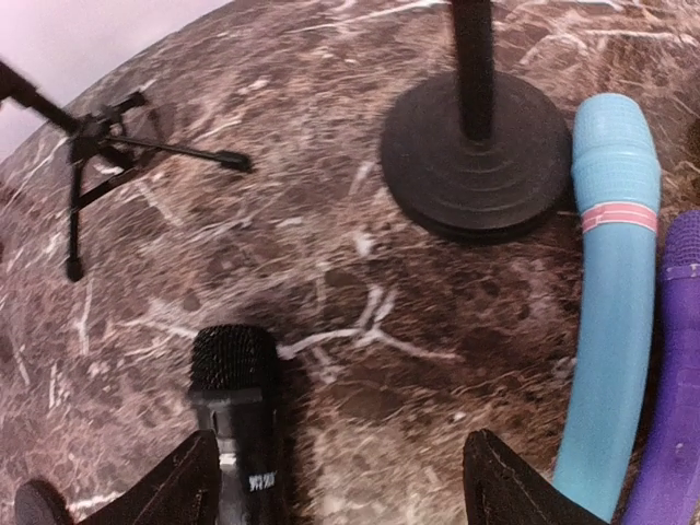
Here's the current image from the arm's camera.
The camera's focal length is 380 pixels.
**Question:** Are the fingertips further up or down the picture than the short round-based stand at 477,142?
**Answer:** down

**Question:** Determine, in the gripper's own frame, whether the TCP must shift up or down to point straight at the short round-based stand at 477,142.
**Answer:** up

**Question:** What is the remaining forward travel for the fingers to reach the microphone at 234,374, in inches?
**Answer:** 2 inches

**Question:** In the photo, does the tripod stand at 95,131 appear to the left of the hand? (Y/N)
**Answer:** Y

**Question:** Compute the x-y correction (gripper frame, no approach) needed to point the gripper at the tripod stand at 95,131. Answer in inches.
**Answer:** left by 7 inches, up by 3 inches

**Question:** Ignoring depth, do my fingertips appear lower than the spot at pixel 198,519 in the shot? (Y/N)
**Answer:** N

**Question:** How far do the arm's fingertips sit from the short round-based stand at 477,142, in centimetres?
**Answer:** 16 centimetres

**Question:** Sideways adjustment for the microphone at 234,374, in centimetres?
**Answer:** left by 5 centimetres

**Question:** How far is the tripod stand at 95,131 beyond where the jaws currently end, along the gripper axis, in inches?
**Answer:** 6 inches

